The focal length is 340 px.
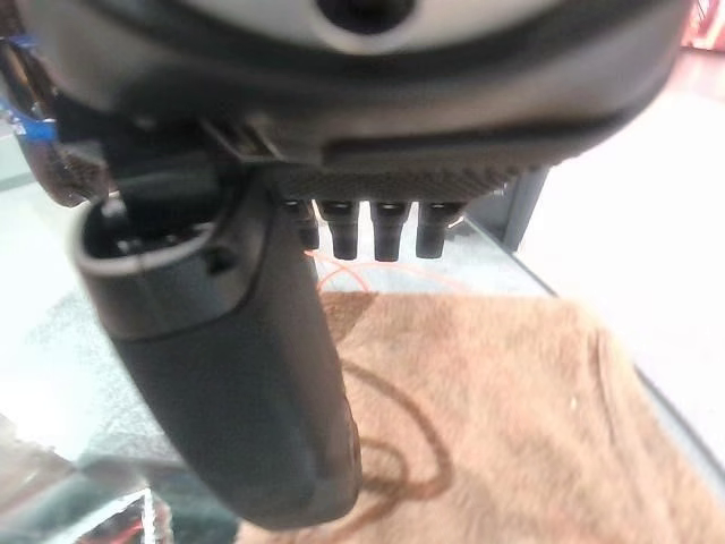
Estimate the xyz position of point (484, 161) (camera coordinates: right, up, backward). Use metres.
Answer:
(0.022, 0.022, -0.062)

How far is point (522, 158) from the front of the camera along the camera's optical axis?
61 mm

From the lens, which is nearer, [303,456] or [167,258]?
[167,258]

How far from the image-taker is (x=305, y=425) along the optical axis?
0.226ft

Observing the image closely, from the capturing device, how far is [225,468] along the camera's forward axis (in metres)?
0.062

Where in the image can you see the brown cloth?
(499,397)

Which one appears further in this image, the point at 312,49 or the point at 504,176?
the point at 504,176

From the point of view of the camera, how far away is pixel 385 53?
46 mm

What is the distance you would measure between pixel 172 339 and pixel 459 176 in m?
0.061

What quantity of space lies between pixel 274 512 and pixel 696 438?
0.210m

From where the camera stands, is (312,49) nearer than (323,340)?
Yes

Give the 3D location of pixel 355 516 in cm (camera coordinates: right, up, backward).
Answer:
(-0.2, -8.9, -13.1)

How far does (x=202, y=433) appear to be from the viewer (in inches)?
2.32

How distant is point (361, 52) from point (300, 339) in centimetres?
4.7

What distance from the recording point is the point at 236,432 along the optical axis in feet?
0.199

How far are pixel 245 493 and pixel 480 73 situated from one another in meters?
0.082

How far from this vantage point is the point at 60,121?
49 mm

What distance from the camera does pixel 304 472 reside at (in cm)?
7.1
